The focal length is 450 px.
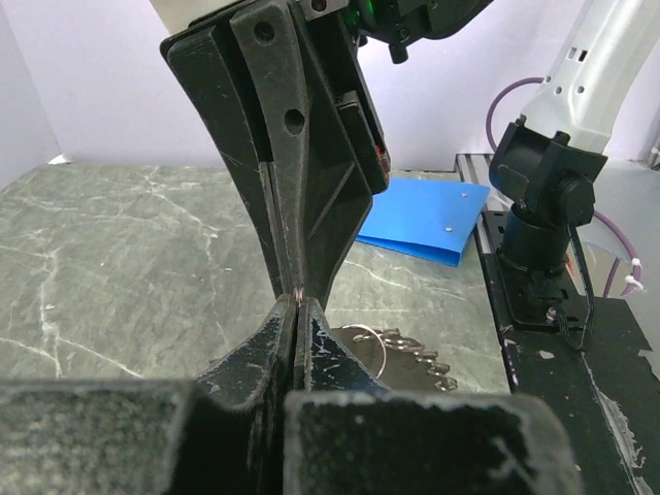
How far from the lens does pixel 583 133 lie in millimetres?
368

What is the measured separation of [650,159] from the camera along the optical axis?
667 millimetres

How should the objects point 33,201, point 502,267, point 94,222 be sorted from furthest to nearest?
point 33,201, point 94,222, point 502,267

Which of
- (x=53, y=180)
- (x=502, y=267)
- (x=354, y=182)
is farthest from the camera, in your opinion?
(x=53, y=180)

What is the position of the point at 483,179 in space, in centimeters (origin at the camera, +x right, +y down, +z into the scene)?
(22.5, -9.9, 66.0)

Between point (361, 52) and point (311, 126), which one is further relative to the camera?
point (361, 52)

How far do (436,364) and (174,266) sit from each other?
30.7 centimetres

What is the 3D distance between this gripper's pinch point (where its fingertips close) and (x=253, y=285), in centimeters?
33.7

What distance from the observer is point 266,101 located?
0.540ft

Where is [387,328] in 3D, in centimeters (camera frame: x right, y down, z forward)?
(5.3, 7.6, 41.9)

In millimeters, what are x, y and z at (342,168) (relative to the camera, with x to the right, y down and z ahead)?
(6, -35, 197)

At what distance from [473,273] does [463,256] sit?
1.24 inches

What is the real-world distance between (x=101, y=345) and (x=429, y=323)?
0.309 metres

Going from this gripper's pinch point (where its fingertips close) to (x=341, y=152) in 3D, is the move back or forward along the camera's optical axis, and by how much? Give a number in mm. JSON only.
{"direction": "forward", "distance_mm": 45}

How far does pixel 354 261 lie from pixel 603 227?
12.04 inches

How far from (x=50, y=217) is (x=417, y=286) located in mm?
509

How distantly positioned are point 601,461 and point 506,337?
0.120 metres

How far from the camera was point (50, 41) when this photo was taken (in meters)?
0.697

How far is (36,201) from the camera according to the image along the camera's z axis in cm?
64.8

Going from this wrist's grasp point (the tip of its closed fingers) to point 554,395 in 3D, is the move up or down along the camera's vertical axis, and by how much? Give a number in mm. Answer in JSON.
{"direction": "down", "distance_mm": 99}

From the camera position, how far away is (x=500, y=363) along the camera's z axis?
383 mm

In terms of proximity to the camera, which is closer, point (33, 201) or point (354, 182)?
point (354, 182)

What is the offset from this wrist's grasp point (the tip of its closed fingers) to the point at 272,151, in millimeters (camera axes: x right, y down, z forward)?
(-12, -55, 20)

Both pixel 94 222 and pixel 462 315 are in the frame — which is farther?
pixel 94 222

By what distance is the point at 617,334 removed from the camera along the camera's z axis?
1.311 feet

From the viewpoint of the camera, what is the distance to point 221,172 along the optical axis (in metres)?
0.702

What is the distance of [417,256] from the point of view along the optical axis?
1.668 ft
